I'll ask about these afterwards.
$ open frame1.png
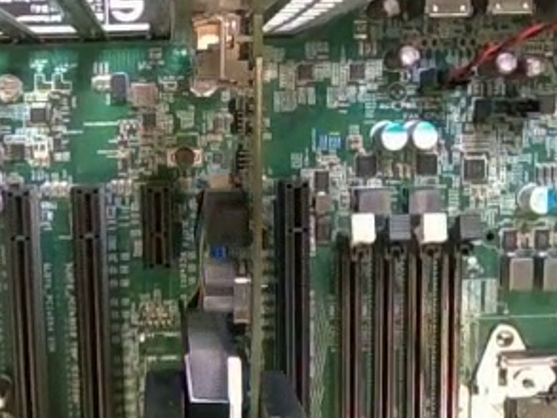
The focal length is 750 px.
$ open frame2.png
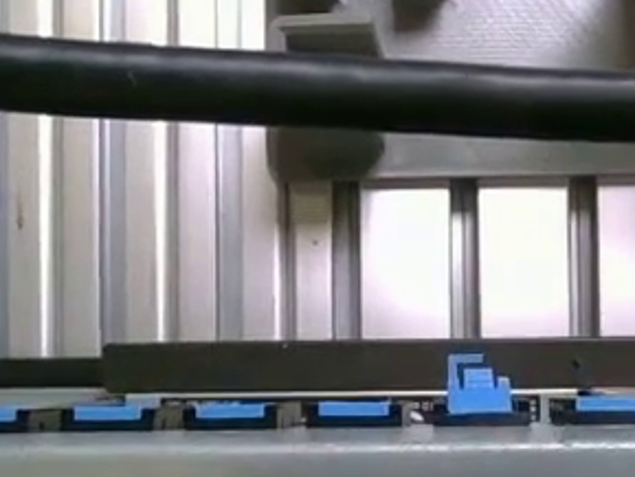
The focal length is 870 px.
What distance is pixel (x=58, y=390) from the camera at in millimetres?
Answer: ~288 millimeters.
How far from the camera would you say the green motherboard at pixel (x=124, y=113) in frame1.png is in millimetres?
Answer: ~222 millimeters.
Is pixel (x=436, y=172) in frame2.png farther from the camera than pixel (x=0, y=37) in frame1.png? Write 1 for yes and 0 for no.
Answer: 1
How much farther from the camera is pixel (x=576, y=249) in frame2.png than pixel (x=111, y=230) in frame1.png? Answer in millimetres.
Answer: 56 millimeters.
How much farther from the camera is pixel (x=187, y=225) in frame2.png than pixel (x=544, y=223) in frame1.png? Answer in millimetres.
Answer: 55 millimeters.
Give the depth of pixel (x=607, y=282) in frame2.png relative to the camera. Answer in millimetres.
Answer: ~277 millimeters.
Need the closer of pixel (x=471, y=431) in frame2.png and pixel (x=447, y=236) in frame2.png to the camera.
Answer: Pixel (x=471, y=431) in frame2.png.
